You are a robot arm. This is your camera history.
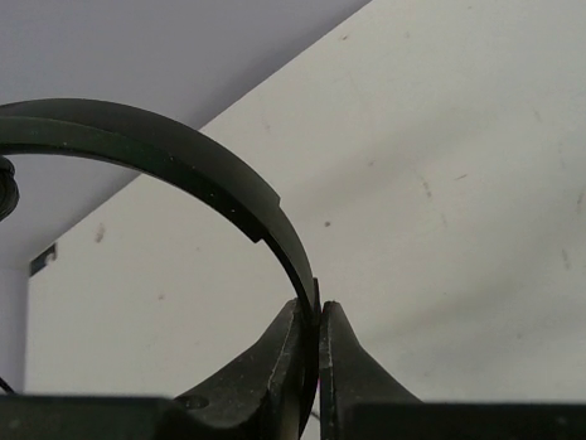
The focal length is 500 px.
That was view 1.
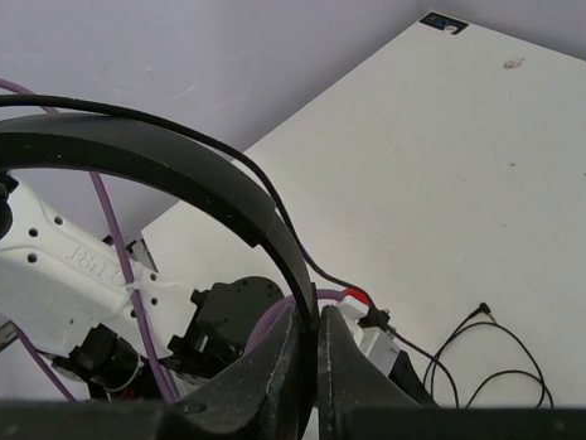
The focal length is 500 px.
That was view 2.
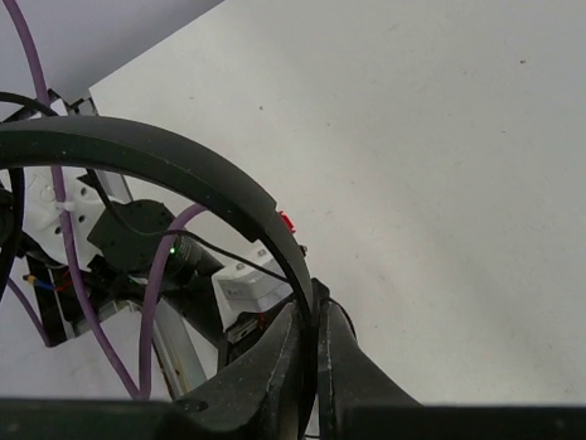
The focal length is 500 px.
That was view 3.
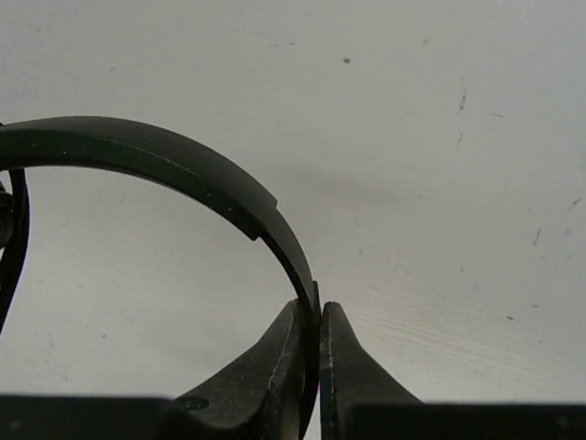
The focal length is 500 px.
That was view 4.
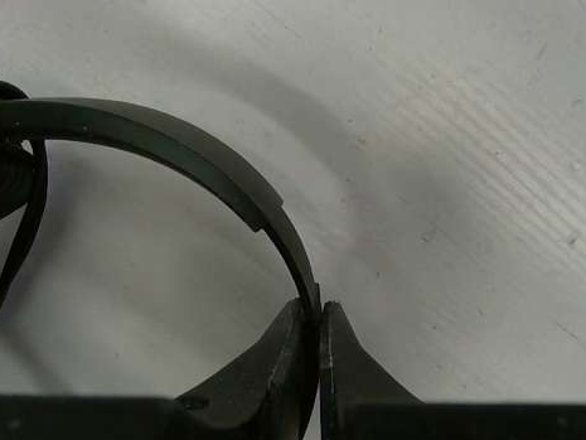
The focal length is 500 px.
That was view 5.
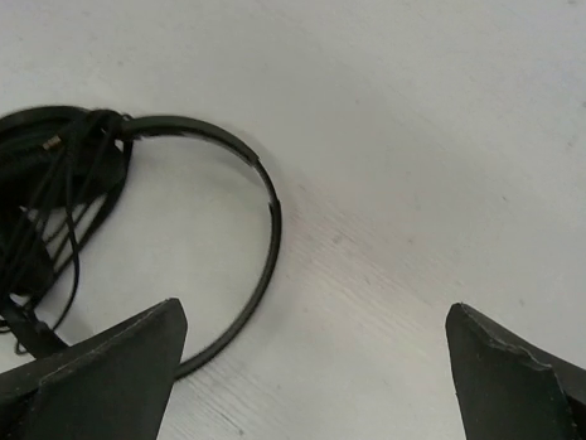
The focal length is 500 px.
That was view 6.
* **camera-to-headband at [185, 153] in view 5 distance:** 0.114 metres.
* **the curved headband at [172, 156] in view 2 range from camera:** 0.115 metres.
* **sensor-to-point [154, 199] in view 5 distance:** 0.193 metres.
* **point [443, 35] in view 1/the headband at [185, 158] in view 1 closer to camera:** The headband at [185, 158] in view 1.
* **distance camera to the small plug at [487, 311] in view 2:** 0.523 metres.
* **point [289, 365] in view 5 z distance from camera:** 0.094 metres.
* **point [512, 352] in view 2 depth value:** 0.484 metres.
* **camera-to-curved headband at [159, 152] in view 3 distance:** 0.114 metres.
